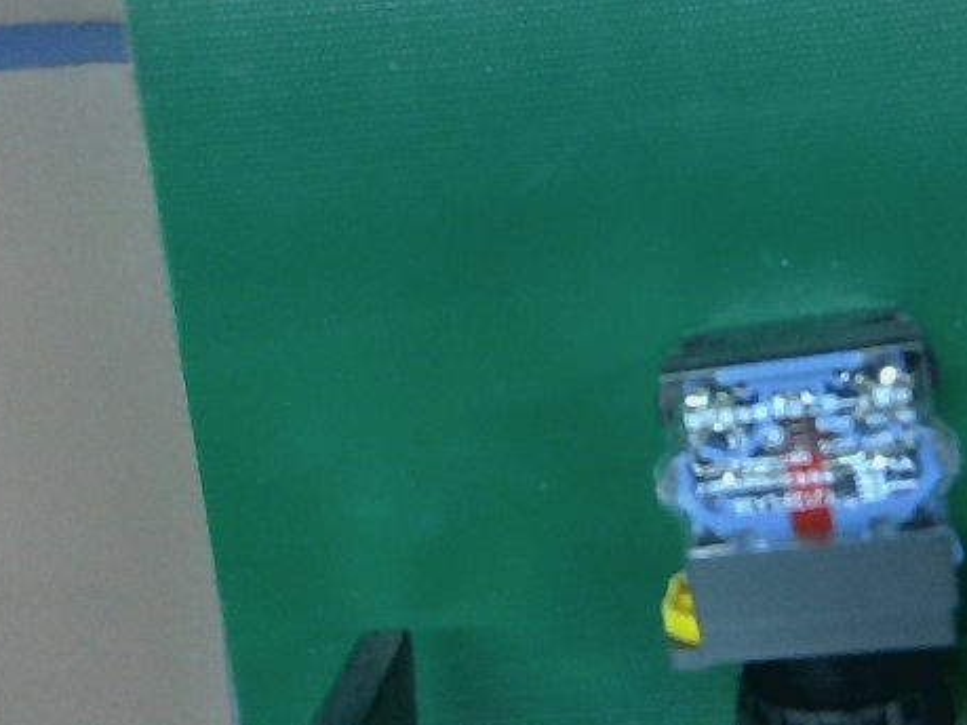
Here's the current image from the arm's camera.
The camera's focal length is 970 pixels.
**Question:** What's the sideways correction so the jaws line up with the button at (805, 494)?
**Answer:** About 1.3 centimetres to the right.

